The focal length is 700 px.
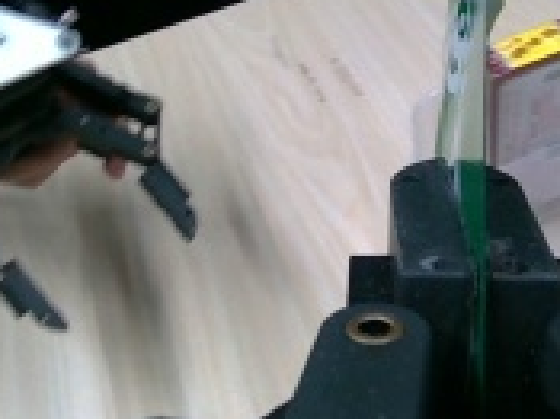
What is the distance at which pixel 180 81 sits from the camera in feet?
1.805

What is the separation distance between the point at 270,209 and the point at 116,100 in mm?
134

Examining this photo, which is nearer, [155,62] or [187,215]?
[187,215]

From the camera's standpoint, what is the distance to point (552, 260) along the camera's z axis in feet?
0.251

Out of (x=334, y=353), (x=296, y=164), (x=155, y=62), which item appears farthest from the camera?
(x=155, y=62)

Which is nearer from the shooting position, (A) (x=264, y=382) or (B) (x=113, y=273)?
(A) (x=264, y=382)

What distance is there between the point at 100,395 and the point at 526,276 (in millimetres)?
348

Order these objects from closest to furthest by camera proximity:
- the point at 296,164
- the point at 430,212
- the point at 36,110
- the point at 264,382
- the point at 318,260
the point at 430,212, the point at 36,110, the point at 264,382, the point at 318,260, the point at 296,164

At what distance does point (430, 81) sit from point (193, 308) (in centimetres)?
23.2

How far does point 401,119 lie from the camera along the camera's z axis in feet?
1.558

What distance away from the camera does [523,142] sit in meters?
0.340

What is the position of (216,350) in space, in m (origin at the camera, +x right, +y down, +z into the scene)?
(-0.033, 0.076, 0.390)

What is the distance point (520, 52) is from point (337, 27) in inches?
10.57

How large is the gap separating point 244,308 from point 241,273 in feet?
0.080

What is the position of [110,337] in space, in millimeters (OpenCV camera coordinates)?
(-92, 71, 411)

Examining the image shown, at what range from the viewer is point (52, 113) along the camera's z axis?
341 millimetres

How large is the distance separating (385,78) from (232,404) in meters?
0.261

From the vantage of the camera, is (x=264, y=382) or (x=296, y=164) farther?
(x=296, y=164)

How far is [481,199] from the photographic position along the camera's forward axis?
0.271 feet

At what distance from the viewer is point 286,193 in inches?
17.83

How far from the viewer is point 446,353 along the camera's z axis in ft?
0.255

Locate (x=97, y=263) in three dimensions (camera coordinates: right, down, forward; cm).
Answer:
(-10.9, 3.2, 44.7)

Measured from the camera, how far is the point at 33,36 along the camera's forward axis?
29.9 centimetres
